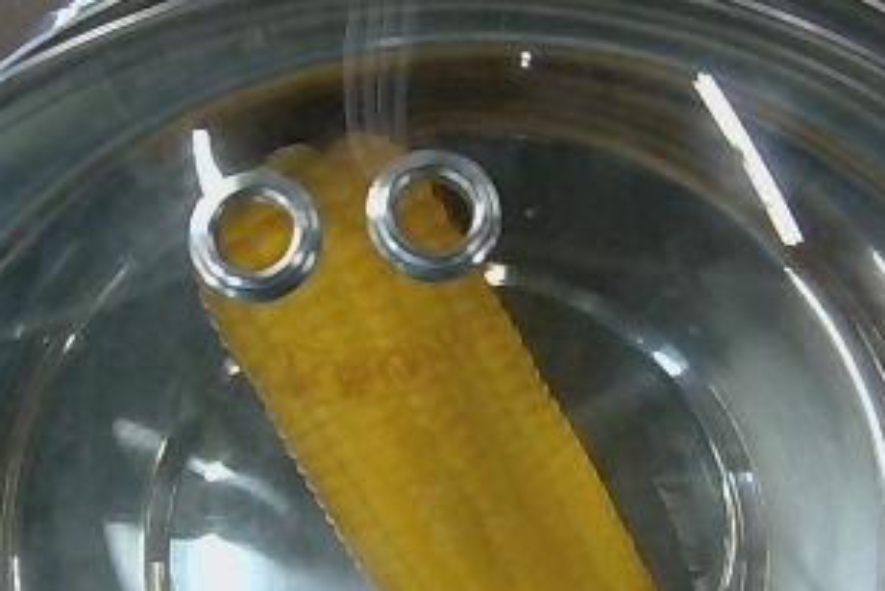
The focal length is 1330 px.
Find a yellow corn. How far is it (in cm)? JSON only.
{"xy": [410, 405], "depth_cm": 23.1}
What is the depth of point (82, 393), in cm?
26.1
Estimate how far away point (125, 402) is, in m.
0.27
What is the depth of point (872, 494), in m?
0.28
